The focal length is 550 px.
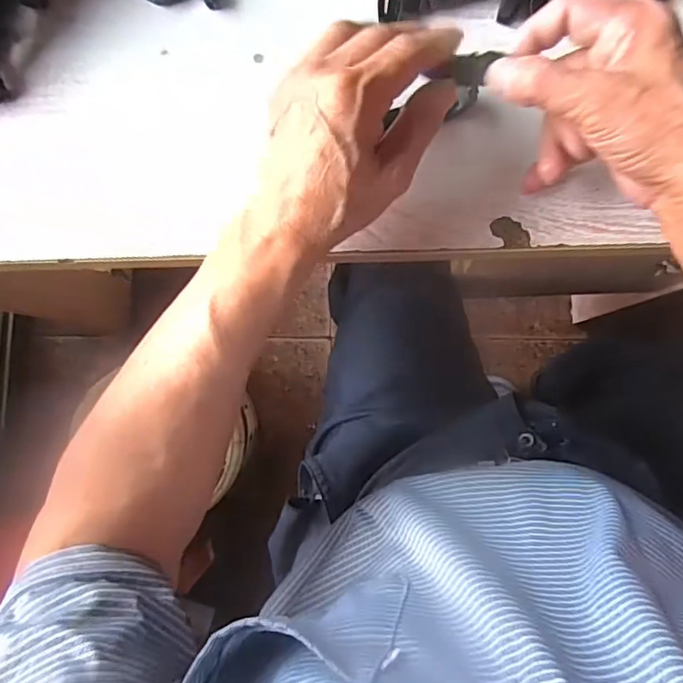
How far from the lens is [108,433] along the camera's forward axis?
0.310 meters

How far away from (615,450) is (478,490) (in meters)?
0.154

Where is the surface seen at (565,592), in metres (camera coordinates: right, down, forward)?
(0.107, 0.119, 0.265)

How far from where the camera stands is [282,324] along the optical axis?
1.112 m

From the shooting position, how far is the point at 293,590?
0.400 metres

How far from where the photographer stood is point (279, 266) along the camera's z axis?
0.949 feet

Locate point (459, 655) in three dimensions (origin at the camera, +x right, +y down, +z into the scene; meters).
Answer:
(0.051, 0.136, 0.243)

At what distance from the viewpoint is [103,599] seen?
277 mm

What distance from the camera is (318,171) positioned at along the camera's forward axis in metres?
0.273

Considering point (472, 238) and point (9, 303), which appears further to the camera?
point (9, 303)

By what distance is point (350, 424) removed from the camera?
525 millimetres

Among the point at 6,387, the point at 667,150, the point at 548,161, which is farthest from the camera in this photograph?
the point at 6,387

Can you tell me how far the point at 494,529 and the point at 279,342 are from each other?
82.7 centimetres

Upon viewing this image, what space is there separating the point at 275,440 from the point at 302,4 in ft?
2.786

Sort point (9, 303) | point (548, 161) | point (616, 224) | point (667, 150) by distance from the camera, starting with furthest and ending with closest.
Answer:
point (9, 303) > point (616, 224) > point (548, 161) > point (667, 150)

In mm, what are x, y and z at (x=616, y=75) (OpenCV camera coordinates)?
(133, -128, 258)

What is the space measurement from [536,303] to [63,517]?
0.968m

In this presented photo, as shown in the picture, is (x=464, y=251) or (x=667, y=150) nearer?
(x=667, y=150)

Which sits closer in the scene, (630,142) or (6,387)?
(630,142)

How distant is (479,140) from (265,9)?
0.572ft

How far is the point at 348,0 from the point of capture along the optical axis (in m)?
0.379

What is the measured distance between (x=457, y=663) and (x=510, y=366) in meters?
0.912

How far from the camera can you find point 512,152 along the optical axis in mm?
358
